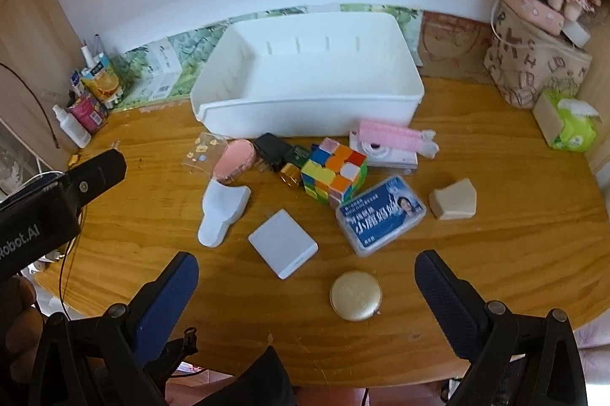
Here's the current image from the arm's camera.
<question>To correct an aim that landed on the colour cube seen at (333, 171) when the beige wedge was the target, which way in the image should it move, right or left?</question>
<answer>right</answer>
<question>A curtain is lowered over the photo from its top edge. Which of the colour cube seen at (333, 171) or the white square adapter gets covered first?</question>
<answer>the colour cube</answer>
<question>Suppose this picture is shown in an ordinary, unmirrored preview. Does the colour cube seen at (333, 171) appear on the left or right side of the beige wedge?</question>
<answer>left</answer>
